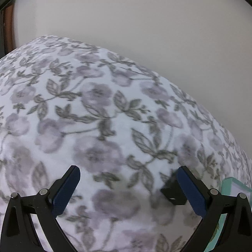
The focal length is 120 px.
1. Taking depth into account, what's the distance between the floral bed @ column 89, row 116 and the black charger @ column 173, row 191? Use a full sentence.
The direct distance between the floral bed @ column 89, row 116 and the black charger @ column 173, row 191 works out to 6.8 in.
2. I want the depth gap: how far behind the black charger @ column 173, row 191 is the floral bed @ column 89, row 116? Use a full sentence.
The floral bed @ column 89, row 116 sits deeper in the scene than the black charger @ column 173, row 191, by 2.1 in.
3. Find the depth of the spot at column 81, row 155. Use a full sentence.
Relative to the camera, the spot at column 81, row 155 sits at a depth of 6.1 in.
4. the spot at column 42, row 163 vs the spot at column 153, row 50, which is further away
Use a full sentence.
Comparing the spot at column 153, row 50 and the spot at column 42, row 163, the more distant object is the spot at column 153, row 50.
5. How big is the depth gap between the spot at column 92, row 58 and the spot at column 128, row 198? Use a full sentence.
Depth-wise, the spot at column 92, row 58 exceeds the spot at column 128, row 198 by 5.5 in.
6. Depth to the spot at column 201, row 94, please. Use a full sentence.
From the lens, the spot at column 201, row 94 is about 11.8 in away.
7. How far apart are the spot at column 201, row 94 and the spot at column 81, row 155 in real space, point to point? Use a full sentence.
Measured in 3D, the distance from the spot at column 201, row 94 to the spot at column 81, row 155 is 14.0 in.
